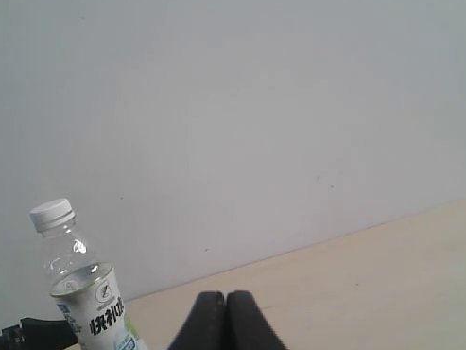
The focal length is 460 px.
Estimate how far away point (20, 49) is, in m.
0.601
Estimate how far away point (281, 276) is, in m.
0.646
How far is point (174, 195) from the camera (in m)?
0.676
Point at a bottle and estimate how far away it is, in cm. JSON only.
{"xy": [100, 333], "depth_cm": 47.4}
